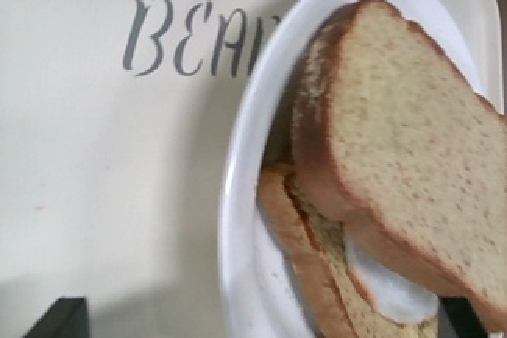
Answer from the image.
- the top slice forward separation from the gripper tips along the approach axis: 7.9 cm
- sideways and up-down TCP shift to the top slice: 4.9 cm right, then 2.9 cm up
